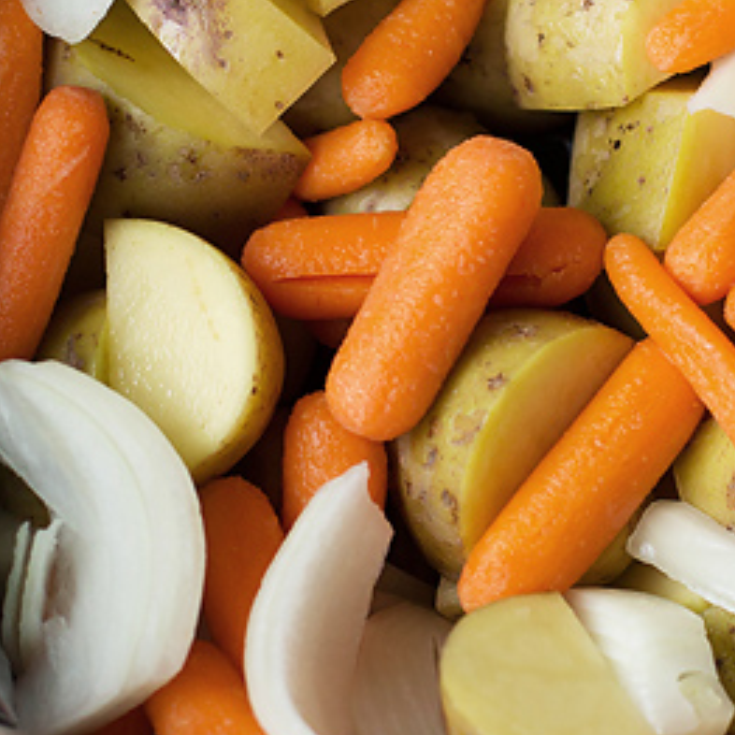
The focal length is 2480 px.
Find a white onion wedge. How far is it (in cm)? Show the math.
Location: (93, 542)
Edge pixels: (43, 363), (130, 702)
Size in the image = sqrt((130 - 43)^2 + (702 - 363)^2) = 350 px
Actual size ≈ 5.3 cm
Distance from the camera = focal length * actual size / size in the image = 2480 * 5.3 / 350 = 37.6 cm
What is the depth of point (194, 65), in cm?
40.6
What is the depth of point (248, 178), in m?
0.418
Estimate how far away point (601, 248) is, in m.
0.420
